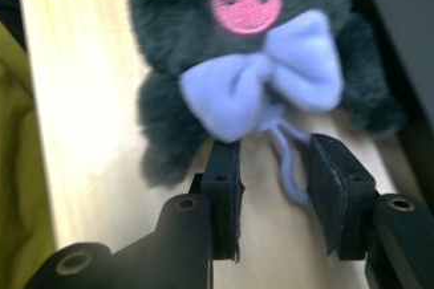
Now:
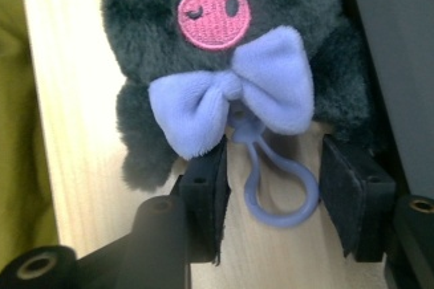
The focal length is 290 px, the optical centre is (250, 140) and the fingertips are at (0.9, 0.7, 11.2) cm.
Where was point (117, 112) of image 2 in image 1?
[138, 104]
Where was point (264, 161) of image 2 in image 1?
[292, 143]
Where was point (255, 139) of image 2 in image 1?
[279, 124]
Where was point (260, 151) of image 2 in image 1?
[287, 134]
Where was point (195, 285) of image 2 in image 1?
[216, 283]
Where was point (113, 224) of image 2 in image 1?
[123, 229]
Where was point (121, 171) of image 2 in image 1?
[138, 168]
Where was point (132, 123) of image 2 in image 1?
[156, 114]
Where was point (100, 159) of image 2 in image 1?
[107, 163]
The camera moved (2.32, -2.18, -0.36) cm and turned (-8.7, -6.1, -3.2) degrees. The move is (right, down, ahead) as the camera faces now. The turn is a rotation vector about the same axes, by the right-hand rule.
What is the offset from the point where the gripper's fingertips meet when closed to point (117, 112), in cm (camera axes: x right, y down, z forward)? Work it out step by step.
Match in image 1: (138, 104)
Lens distortion: small
Corrected for the turn = (138, 104) rotated by (8.7, 6.1, 3.2) degrees = (173, 55)
Parallax in y = 55 - 112 = -57 px
Pixels from centre = 55 - 140 = -85 px
Depth = (focal length * move down - pixels from centre * move ahead) / parallax = (290 * (-2.18) - (-85) * (-0.36)) / (-57) = (-632.2 - 30.6) / (-57) = -662.8 / (-57) = 11.6 cm
Right of the camera = (x - centre x) * depth / focal length = (117 - 250) * 11.6 / 290 = -5.3 cm
Down from the camera = (y - centre y) * depth / focal length = (112 - 140) * 11.6 / 290 = -1.1 cm
Offset = (right, down, depth) - fingertips = (-5.3, -1.1, 11.6) - (0.9, 0.7, 11.2) = (-6.2, -1.8, 0.4) cm
Between the fingers? no
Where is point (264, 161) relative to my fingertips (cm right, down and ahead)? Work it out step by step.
Match in image 1: (292, 143)
Lens distortion: small
Corrected for the turn = (292, 143) rotated by (8.7, 6.1, 3.2) degrees = (326, 102)
Parallax in x = 326 - 264 = 62 px
Pixels from centre = 326 - 250 = 76 px
Depth = (focal length * move right - pixels from centre * move ahead) / parallax = (290 * 2.32 - 76 * (-0.36)) / 62 = (672.8 - (-27.36)) / 62 = 700.16 / 62 = 11.3 cm
Right of the camera = (x - centre x) * depth / focal length = (264 - 250) * 11.3 / 290 = 0.5 cm
Down from the camera = (y - centre y) * depth / focal length = (161 - 140) * 11.3 / 290 = 0.8 cm
Offset = (right, down, depth) - fingertips = (0.5, 0.8, 11.3) - (0.9, 0.7, 11.2) = (-0.4, 0.1, 0.1) cm
Between the fingers? yes
